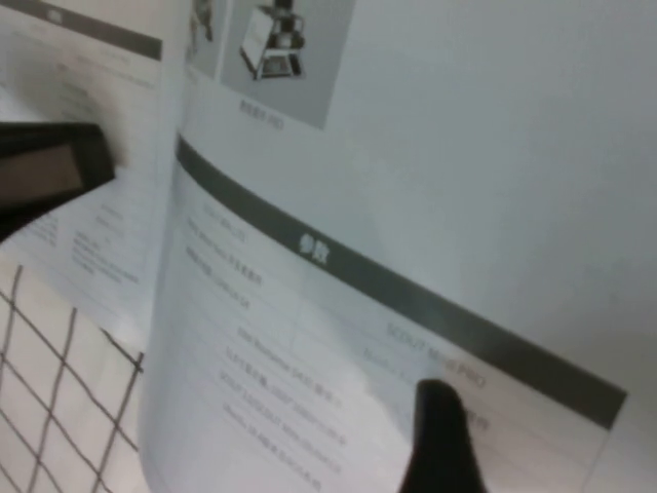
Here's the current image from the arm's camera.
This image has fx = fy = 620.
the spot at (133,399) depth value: 310 millimeters
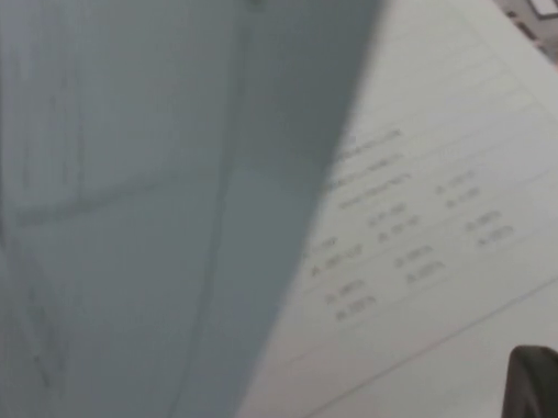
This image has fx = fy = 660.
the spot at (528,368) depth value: 99 millimeters
